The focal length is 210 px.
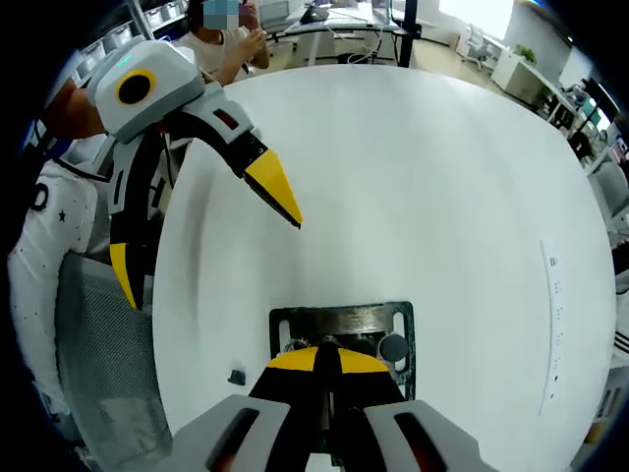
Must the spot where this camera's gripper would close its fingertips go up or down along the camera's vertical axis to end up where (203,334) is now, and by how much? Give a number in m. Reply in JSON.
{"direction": "down", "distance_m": 0.034}

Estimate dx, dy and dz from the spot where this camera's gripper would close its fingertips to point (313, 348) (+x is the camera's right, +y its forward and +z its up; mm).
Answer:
(-10, -18, 7)

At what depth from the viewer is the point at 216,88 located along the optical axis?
104 mm

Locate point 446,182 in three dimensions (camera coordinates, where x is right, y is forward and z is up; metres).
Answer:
(0.159, 0.228, 0.088)

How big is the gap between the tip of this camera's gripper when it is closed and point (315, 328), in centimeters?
2.5

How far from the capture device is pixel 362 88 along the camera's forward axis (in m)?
0.302

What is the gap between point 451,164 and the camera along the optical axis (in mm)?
236

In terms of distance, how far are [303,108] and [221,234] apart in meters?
0.242

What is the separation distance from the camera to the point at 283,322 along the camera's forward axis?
19.1cm

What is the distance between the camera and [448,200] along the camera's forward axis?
0.220m

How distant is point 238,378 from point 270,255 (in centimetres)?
13.5

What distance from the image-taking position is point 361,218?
0.220 m

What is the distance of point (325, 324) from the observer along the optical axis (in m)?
0.148

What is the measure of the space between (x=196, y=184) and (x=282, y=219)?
0.162 meters

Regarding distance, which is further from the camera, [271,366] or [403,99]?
[403,99]

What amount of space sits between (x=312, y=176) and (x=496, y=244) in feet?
0.825

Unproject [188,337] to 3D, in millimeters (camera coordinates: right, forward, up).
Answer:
(-161, 192, -104)

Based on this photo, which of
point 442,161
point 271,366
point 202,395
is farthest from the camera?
point 442,161

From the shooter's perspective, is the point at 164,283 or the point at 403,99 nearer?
the point at 164,283

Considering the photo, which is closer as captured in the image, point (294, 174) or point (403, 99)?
point (294, 174)

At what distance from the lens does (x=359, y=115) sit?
274 mm

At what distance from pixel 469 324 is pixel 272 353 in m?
0.208

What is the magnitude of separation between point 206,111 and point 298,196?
0.473 ft

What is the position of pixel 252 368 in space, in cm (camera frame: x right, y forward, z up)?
(-7.4, 18.0, -12.1)

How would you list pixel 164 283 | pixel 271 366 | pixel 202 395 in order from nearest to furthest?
pixel 271 366 < pixel 202 395 < pixel 164 283

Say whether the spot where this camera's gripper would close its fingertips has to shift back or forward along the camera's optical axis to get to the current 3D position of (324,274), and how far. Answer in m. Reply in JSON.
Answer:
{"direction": "forward", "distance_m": 0.079}

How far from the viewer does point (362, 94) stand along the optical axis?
29.4 cm
